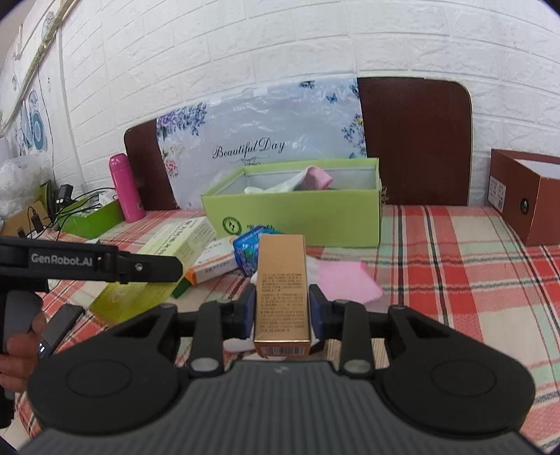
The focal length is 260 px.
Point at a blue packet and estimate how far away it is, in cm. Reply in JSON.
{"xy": [250, 249], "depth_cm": 31.4}
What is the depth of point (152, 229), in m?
0.556
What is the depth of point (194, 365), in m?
0.055
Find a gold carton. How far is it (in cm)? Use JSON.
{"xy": [282, 291], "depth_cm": 13.1}
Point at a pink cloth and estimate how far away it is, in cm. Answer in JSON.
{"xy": [347, 280], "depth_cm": 24.6}
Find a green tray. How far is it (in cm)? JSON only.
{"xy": [91, 217], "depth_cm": 56.9}
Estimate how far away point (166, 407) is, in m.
0.039
